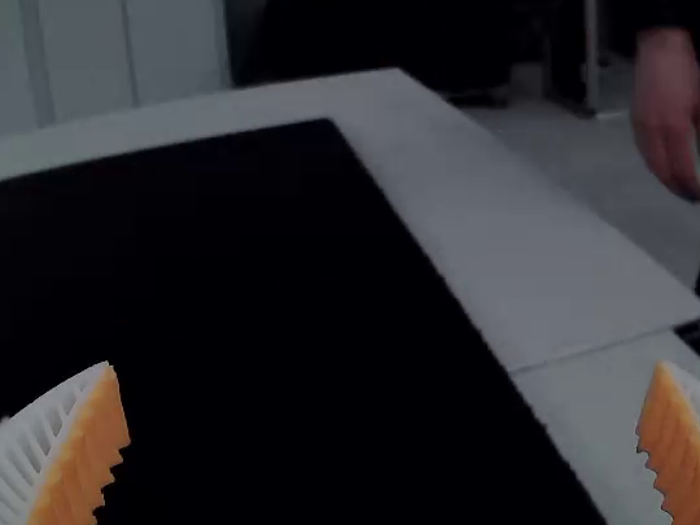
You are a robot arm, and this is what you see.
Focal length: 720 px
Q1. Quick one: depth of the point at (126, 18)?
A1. around 3211 mm

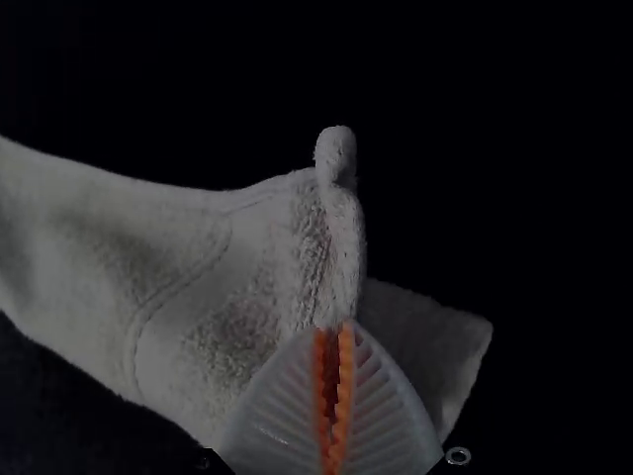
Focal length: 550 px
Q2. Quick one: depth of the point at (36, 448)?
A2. around 257 mm

